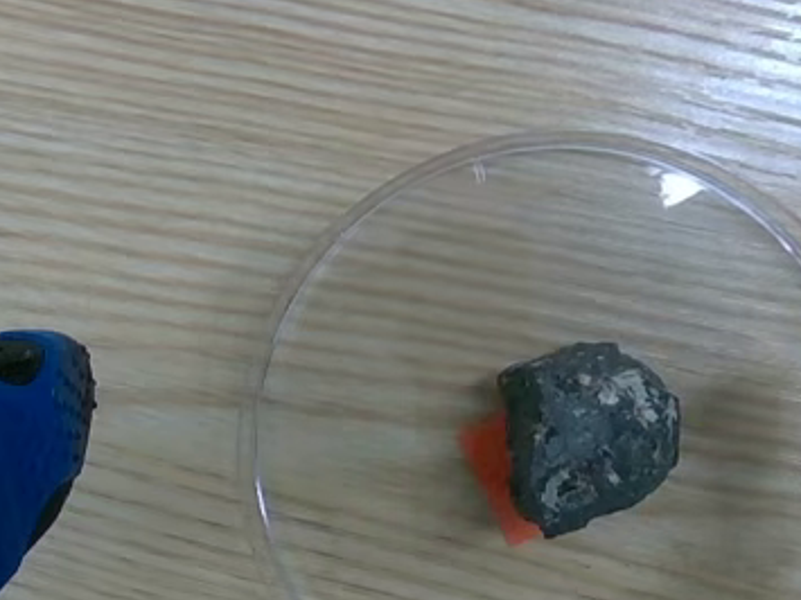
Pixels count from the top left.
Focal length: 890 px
the grey speckled mineral, width
[A] 5 mm [B] 23 mm [C] 11 mm [D] 2 mm
Answer:
B
Work out how far the grey speckled mineral is from the camera's viewpoint.
[A] 58 mm [B] 114 mm
Answer:
B
